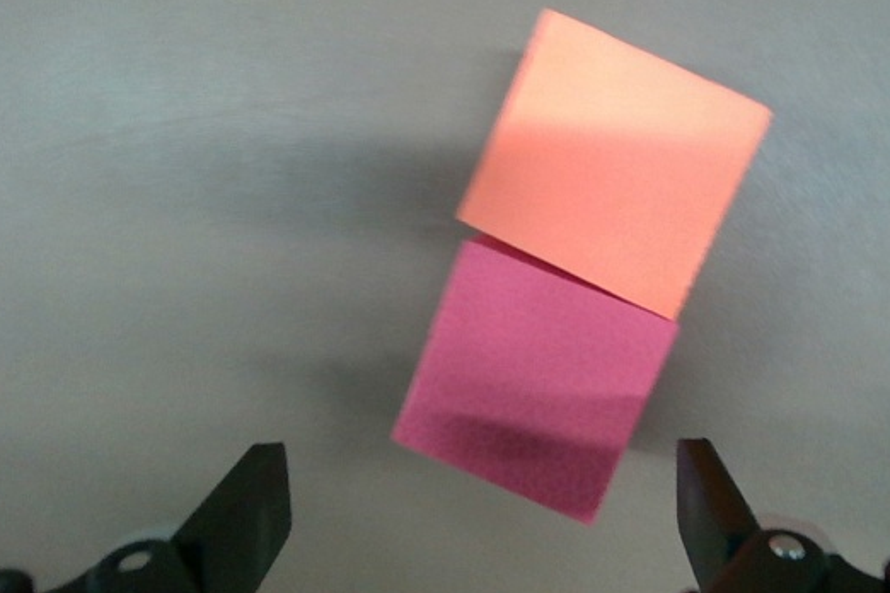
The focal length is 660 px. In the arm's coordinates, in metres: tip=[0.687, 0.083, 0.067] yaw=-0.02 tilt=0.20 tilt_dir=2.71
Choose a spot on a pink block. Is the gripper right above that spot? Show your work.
Pink block: pixel (541, 365)
Spot straight below the gripper: (495, 431)
Offset right in the picture ≈ 0.013 m
Offset up in the picture ≈ 0.018 m
Picture right, in the arm's axes = (cos(yaw), sin(yaw)) = (cos(-0.02), sin(-0.02)) = (1.000, -0.020)
Picture up, in the arm's axes = (-sin(yaw), cos(yaw)) = (0.020, 1.000)
Move = offset right × picture right + offset up × picture up = 0.013 × (1.000, -0.020) + 0.018 × (0.020, 1.000) = (0.013, 0.018) m
Goal = tip + move = (0.687, 0.083) + (0.013, 0.018) = (0.700, 0.101) m
Length of the move = √(0.013² + 0.018²) = 0.022 m
Lined up (within 0.02 m)? 0.022 ≥ 0.02, so no
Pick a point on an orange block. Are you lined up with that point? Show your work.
Orange block: pixel (612, 166)
Spot straight below the gripper: (495, 431)
Offset right in the picture ≈ 0.032 m
Offset up in the picture ≈ 0.071 m
Picture right, in the arm's axes = (cos(yaw), sin(yaw)) = (cos(-0.02), sin(-0.02)) = (1.000, -0.020)
Picture up, in the arm's axes = (-sin(yaw), cos(yaw)) = (0.020, 1.000)
Move = offset right × picture right + offset up × picture up = 0.032 × (1.000, -0.020) + 0.071 × (0.020, 1.000) = (0.033, 0.070) m
Goal = tip + move = (0.687, 0.083) + (0.033, 0.070) = (0.720, 0.153) m
Length of the move = √(0.033² + 0.070²) = 0.077 m
Lined up (within 0.02 m)? 0.077 ≥ 0.02, so no
